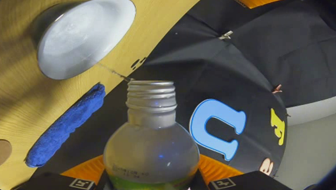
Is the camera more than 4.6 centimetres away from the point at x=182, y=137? yep
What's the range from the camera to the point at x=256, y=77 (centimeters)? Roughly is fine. 62
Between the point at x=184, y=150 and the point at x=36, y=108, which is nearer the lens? point at x=184, y=150
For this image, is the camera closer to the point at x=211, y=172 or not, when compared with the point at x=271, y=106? yep
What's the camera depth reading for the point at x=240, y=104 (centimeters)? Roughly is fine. 63
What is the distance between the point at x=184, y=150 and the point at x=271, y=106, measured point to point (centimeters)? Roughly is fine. 77
